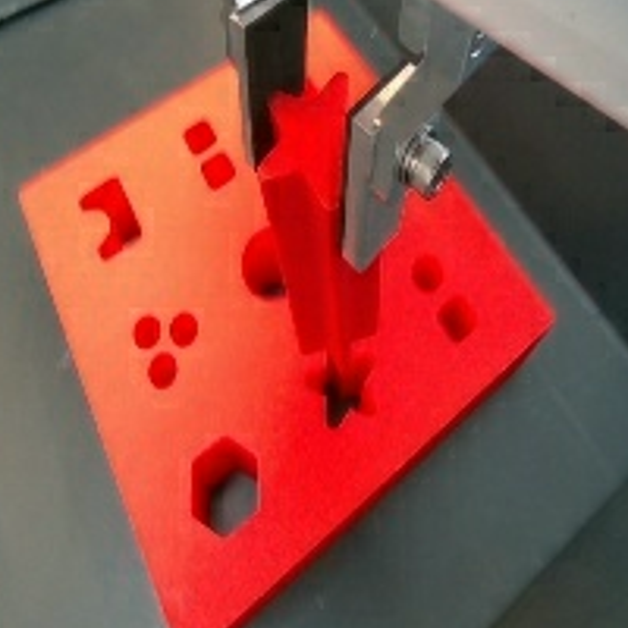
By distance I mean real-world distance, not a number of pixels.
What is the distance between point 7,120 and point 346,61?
272mm

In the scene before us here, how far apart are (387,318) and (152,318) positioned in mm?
130

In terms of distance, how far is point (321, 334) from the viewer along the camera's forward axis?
18.7cm

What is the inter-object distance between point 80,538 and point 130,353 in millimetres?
88

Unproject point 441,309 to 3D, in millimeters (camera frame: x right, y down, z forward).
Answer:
(71, -2, 275)

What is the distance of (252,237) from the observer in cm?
28.6

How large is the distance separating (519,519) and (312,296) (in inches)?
7.39

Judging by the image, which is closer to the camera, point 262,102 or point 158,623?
point 262,102

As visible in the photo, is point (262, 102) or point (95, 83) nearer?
point (262, 102)

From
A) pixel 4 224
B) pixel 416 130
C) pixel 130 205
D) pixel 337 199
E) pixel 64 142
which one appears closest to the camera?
pixel 416 130

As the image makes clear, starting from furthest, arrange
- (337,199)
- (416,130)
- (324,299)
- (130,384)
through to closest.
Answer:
(130,384) → (324,299) → (337,199) → (416,130)

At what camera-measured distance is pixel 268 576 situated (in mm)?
226

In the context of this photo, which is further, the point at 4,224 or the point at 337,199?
the point at 4,224

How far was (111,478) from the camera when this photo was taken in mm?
287

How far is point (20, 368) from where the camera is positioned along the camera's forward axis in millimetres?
307

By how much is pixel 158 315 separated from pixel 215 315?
0.031 metres

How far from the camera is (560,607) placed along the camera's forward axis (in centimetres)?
25.6

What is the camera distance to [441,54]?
103 millimetres

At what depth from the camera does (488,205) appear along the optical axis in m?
0.359

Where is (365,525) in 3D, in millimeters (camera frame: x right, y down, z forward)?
(29, 90, 283)

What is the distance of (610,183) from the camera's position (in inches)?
11.48

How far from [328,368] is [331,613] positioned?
98 millimetres

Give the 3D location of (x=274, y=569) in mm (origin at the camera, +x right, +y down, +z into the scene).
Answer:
(-18, 88, 227)
